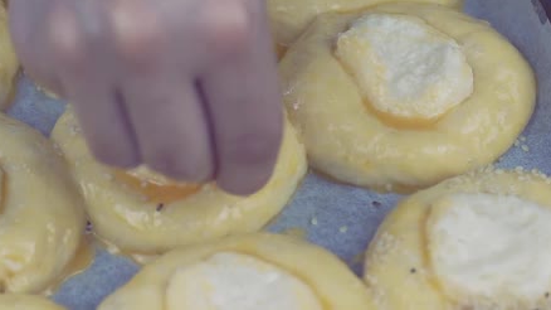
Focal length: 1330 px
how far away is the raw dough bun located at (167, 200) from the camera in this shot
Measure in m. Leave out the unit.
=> 0.477
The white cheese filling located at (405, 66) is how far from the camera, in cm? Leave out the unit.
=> 50.6
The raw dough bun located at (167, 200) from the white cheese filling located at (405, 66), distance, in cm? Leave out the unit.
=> 10.4
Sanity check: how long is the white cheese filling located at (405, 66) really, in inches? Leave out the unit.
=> 2.1
